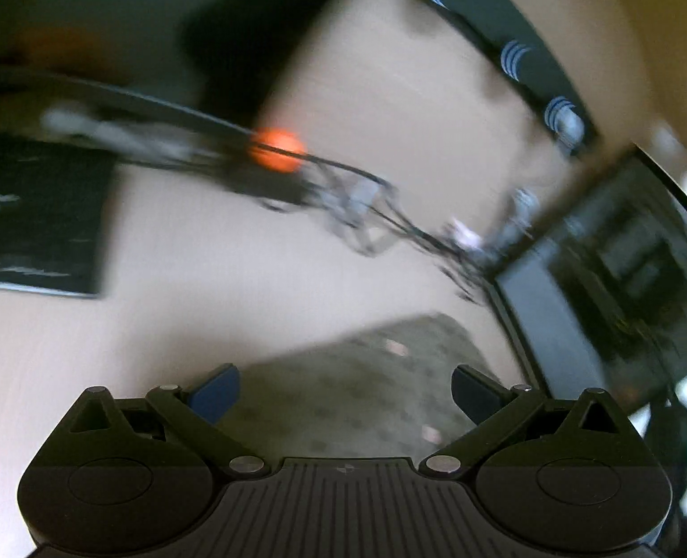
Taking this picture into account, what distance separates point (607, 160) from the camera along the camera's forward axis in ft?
1.457

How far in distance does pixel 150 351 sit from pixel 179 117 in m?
0.178

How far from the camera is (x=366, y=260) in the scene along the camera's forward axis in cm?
42.7

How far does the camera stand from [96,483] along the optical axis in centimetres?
4.3

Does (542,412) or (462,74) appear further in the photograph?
(462,74)

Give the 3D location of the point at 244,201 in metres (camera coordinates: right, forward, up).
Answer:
(-0.111, 0.357, 0.088)

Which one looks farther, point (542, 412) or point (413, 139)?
point (413, 139)

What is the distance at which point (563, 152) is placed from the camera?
46.7cm

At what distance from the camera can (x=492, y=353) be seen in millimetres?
481

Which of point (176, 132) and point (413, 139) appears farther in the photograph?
point (413, 139)

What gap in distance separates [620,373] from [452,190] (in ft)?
1.318

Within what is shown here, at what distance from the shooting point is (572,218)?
473 mm

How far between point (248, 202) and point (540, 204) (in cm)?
53.4

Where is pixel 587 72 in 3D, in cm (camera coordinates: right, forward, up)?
(38.2, 33.8, 32.8)

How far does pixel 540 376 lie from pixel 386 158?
0.421 metres

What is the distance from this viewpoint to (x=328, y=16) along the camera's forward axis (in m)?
0.281

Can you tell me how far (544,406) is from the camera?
3.07 inches

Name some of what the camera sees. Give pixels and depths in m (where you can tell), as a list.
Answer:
- pale table (209, 268): 0.274 m
- grey-green patterned garment (366, 385)
- dark monitor (612, 282): 0.410 m
